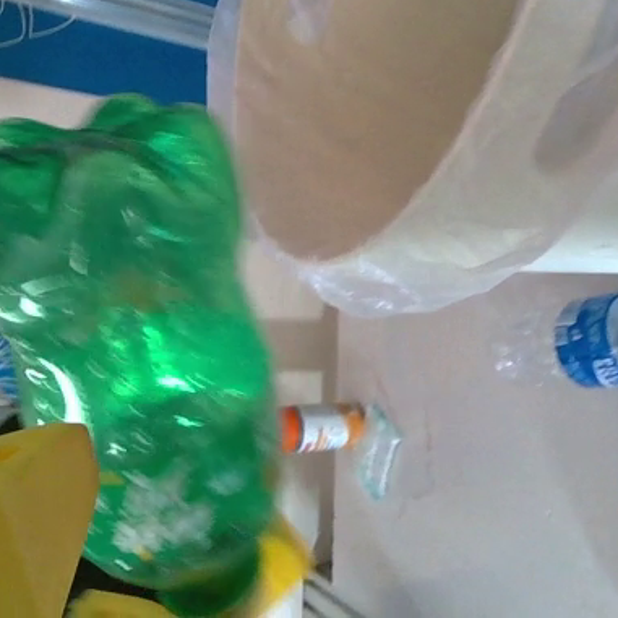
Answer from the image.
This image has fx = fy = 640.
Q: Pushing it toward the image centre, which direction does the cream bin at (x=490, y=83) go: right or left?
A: Left
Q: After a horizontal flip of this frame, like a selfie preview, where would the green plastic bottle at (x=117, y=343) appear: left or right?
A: Right
